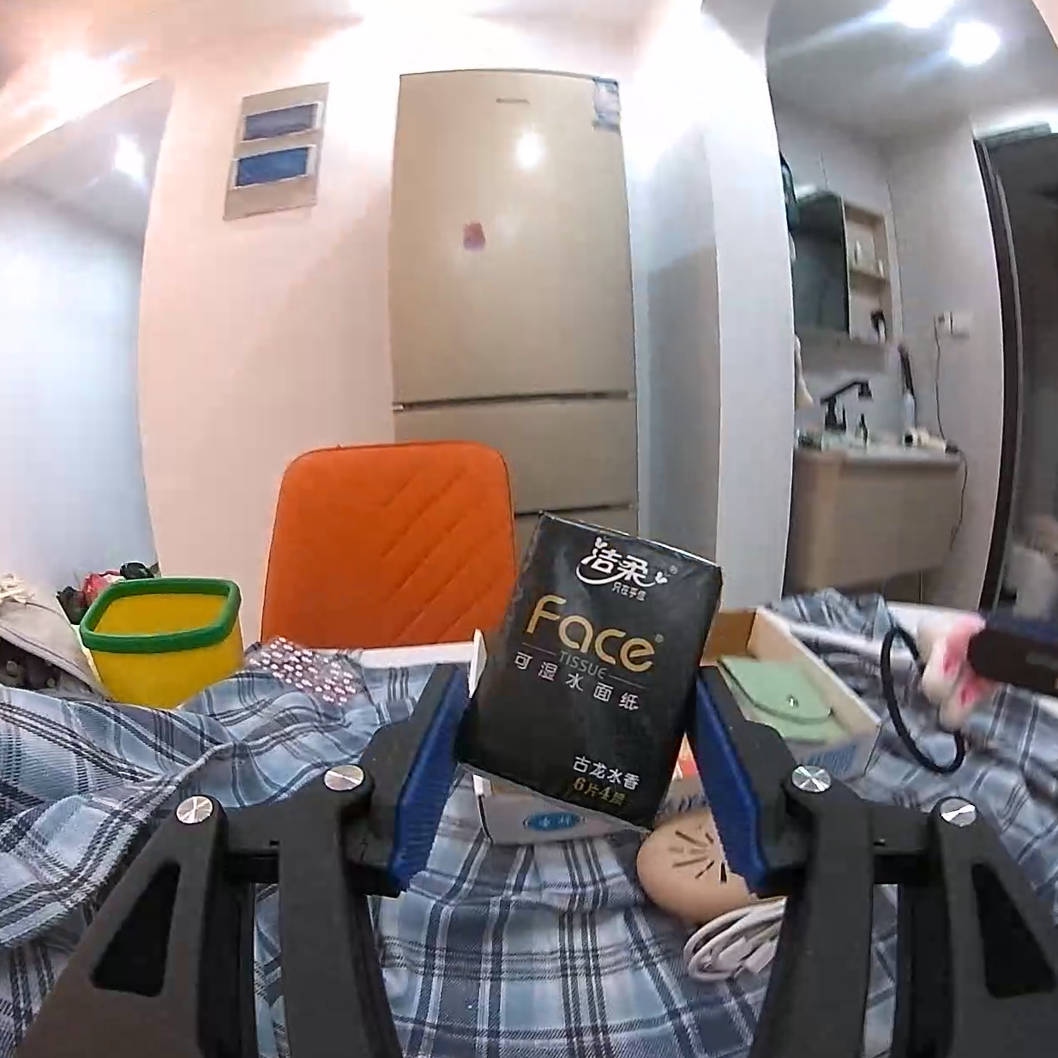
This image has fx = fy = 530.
To make space for a caption beside the black tissue pack, away from the green pouch, should the image be padded on the right or left edge? left
To tow the green pouch toward the nearer side edge of the picture, do you pull it left? no
If the box near <760, 635> were pushed to the left in the image, would it end up nearer the photo's centre? yes
Which fits the blank to make this false, closer to or farther from: 'the green pouch is ___ the camera than the black tissue pack'? closer to
If the green pouch and the black tissue pack were slid sideways until both sat on one line of sight from the camera, which would be hidden behind the other, the green pouch or the black tissue pack? the green pouch
